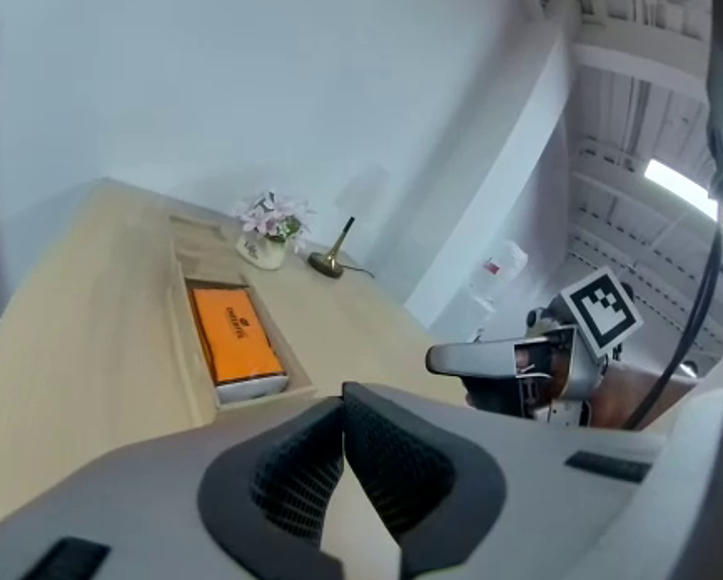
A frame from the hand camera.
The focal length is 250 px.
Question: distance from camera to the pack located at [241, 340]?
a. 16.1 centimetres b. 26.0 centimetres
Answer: b

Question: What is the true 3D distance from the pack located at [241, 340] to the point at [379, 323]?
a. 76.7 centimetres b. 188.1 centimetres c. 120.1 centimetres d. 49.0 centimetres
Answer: d

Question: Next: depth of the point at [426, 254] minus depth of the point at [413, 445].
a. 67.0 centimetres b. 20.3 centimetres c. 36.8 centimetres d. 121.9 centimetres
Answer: d

